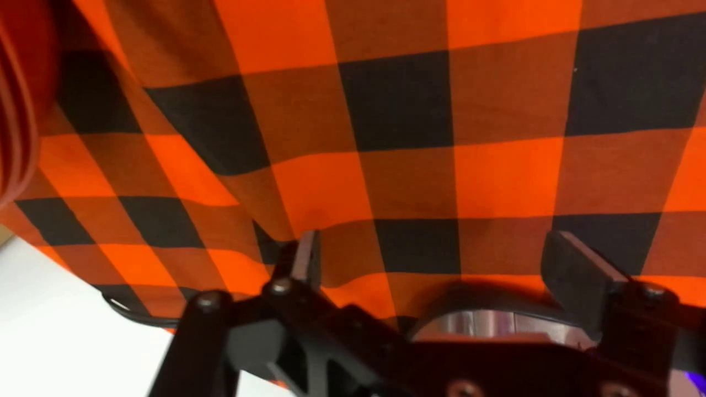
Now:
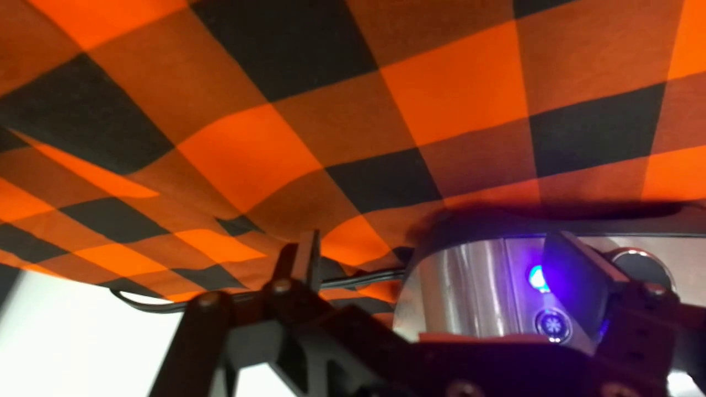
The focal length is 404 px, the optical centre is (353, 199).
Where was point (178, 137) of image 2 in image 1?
[276, 159]
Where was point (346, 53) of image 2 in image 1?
[433, 129]
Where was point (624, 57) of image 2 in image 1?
[631, 188]
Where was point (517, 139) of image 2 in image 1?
[538, 233]
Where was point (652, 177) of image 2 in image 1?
hidden
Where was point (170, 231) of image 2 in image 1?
[205, 246]
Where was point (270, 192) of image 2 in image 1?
[322, 227]
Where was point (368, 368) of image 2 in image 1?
on the gripper
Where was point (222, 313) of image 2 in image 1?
on the gripper
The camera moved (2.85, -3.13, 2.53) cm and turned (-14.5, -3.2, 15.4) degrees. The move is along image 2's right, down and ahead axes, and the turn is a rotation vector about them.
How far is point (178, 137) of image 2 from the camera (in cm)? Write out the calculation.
In image 1: (276, 159)
Lens distortion: small
Without the rotation = (276, 159) rotated by (14.5, 3.2, -15.4) degrees = (273, 73)
Disparity in x = 273 - 178 = 95 px
Pixels from centre = 273 - 353 = -80 px
Depth = (focal length * move right - pixels from centre * move ahead) / disparity = (404 * 2.85 - (-80) * 2.53) / 95 = (1151.4 - (-202.4)) / 95 = 1353.8 / 95 = 14.3 cm
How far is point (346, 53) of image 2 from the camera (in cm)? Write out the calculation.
In image 1: (433, 129)
Lens distortion: small
Without the rotation = (433, 129) rotated by (14.5, 3.2, -15.4) degrees = (426, -9)
Disparity in x = 426 - 346 = 80 px
Pixels from centre = 426 - 353 = 73 px
Depth = (focal length * move right - pixels from centre * move ahead) / disparity = (404 * 2.85 - 73 * 2.53) / 80 = (1151.4 - 184.69) / 80 = 966.71 / 80 = 12.1 cm
